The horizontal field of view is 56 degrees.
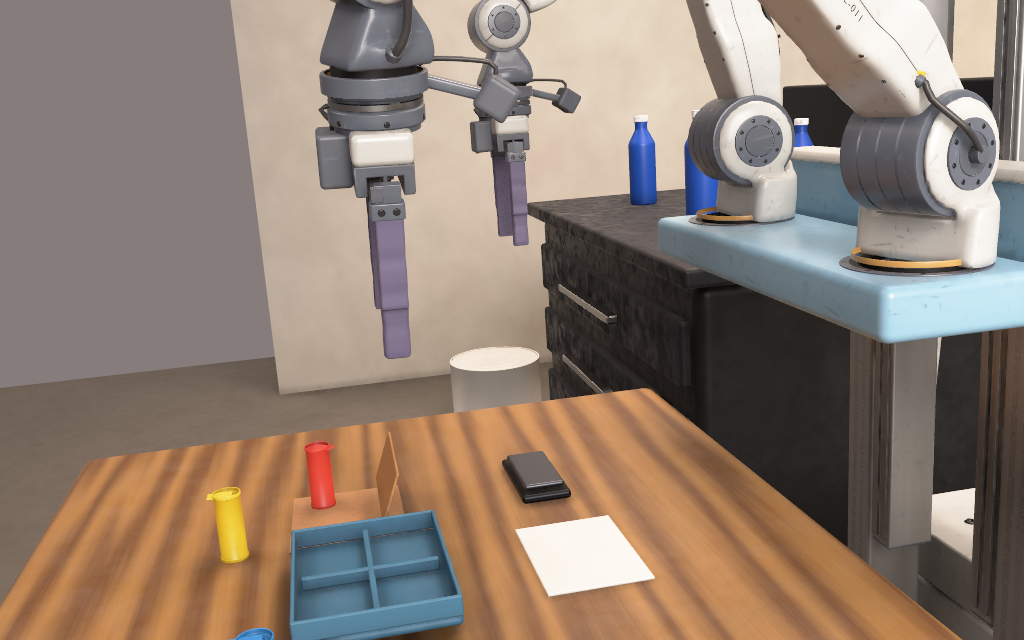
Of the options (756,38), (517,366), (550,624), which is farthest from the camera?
(517,366)

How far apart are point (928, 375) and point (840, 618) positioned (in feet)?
1.760

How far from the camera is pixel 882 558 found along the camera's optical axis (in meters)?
1.328

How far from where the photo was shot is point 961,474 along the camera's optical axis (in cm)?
206.2

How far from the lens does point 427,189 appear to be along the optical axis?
14.262ft

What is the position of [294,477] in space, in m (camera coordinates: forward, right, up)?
(1.180, -0.264, -0.191)

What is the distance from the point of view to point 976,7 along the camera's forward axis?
15.470 feet

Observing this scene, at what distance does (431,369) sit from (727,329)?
2771 millimetres

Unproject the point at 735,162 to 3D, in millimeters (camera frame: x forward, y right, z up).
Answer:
(1177, 270, 190)

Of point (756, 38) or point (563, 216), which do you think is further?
point (563, 216)

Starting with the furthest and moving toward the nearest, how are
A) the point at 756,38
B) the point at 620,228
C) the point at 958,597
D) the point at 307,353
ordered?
the point at 307,353
the point at 620,228
the point at 958,597
the point at 756,38

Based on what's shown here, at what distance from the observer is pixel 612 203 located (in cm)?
287.3

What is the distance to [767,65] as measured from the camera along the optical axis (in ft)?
3.849

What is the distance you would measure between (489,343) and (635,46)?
1511 mm

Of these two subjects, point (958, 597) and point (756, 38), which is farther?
point (958, 597)

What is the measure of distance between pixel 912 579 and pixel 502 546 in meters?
0.694

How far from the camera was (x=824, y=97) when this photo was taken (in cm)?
291.7

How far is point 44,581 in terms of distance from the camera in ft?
3.134

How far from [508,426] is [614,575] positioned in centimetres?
44.5

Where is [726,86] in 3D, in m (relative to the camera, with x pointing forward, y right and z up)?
(1.196, 0.264, 0.287)

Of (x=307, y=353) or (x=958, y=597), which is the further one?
(x=307, y=353)

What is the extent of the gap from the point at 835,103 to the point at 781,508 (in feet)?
7.021

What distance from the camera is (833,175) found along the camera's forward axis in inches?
47.09
